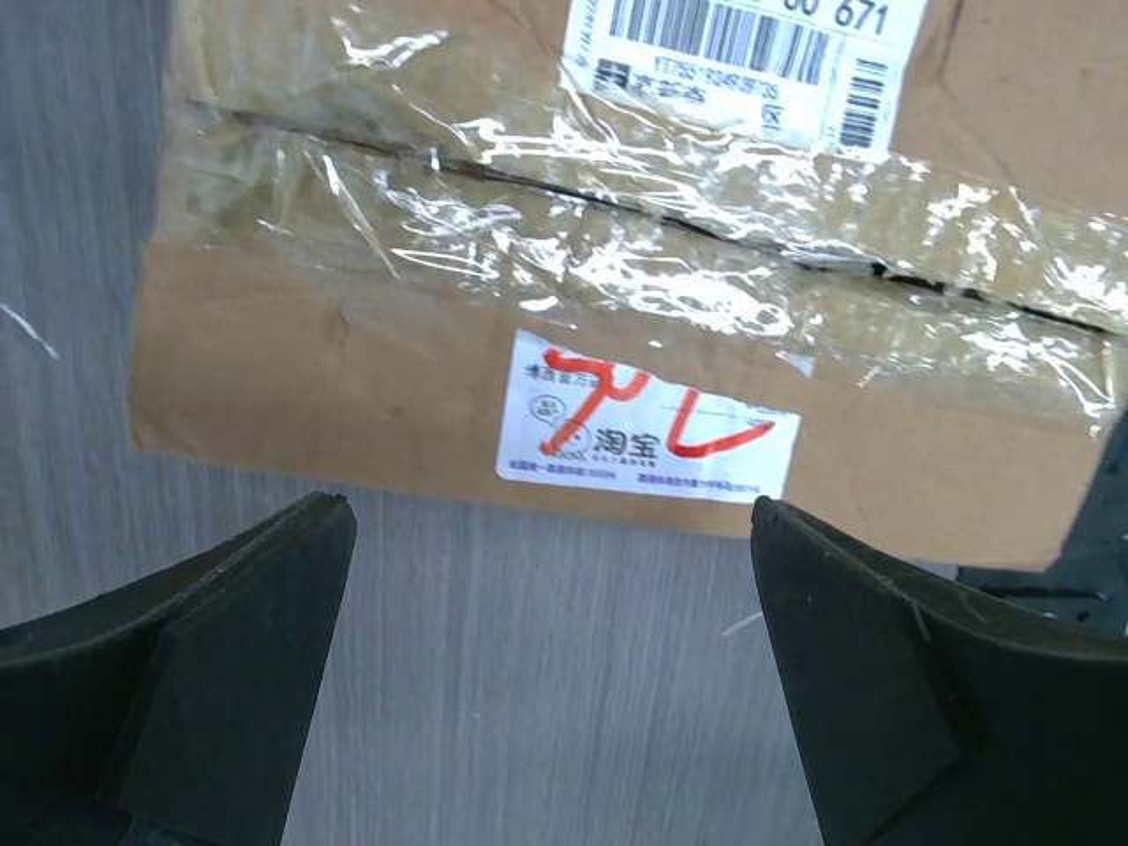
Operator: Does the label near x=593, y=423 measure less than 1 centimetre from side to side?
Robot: no
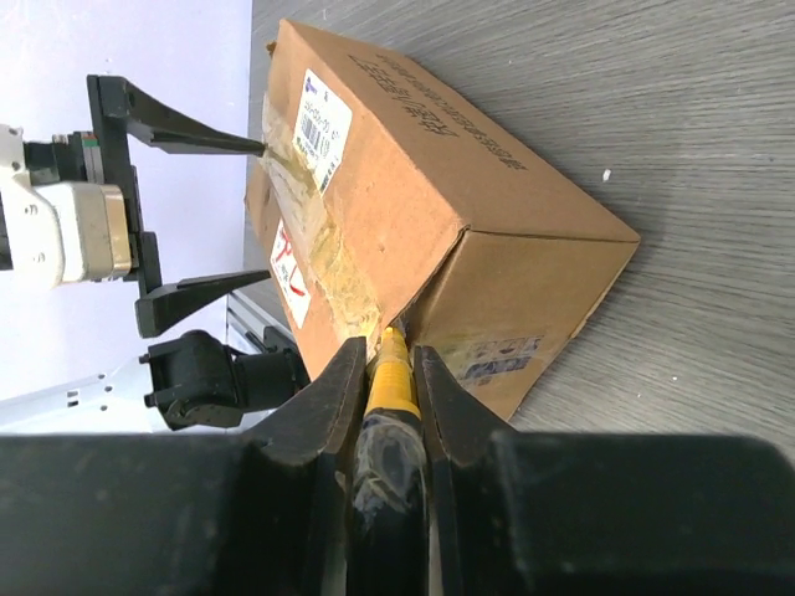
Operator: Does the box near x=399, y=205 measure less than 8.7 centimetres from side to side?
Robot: no
